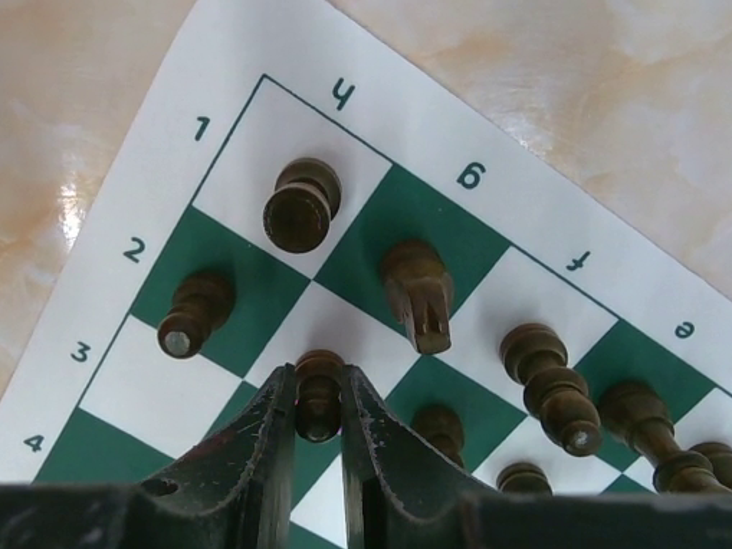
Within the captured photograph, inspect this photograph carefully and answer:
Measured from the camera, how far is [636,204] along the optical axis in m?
0.145

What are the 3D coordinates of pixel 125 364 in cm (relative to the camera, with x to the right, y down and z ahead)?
(-7.0, 2.6, 15.8)

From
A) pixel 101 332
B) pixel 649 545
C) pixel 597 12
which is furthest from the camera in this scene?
pixel 101 332

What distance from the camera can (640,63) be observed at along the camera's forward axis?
134 millimetres

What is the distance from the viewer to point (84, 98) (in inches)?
5.31

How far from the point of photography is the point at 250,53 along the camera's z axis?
0.132 m

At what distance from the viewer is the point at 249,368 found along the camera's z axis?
0.521ft

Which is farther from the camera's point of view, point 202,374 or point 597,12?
point 202,374

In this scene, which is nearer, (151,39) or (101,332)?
(151,39)

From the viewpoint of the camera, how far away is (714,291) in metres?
0.153

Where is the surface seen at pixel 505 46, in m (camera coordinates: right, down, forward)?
(0.032, -0.052, 0.133)

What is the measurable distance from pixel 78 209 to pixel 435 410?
11.2 centimetres

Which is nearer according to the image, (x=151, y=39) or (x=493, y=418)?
(x=151, y=39)

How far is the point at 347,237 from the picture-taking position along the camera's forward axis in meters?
0.147

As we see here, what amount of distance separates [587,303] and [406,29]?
3.30 inches

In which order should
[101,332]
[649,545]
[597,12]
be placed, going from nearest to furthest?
[649,545], [597,12], [101,332]

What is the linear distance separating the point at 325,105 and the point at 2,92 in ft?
0.262

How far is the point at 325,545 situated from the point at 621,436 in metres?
0.098

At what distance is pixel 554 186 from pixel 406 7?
0.181 feet

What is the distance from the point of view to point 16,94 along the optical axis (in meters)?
0.134

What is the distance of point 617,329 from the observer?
0.156 m

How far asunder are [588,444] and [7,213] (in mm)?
153

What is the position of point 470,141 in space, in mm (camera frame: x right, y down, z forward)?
(25, -32, 139)
